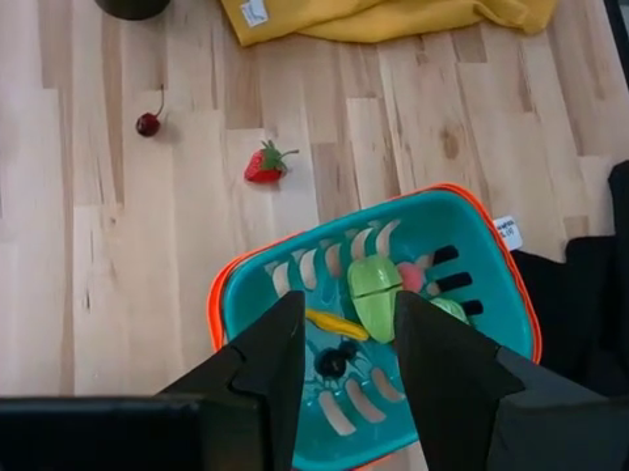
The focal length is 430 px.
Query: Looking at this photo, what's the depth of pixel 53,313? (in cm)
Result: Approx. 35.9 cm
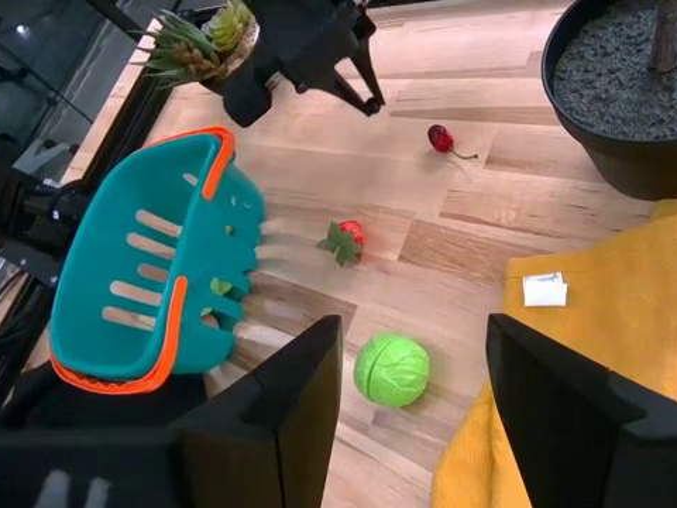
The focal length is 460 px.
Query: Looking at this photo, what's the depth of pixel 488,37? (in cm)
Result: Approx. 40.9 cm
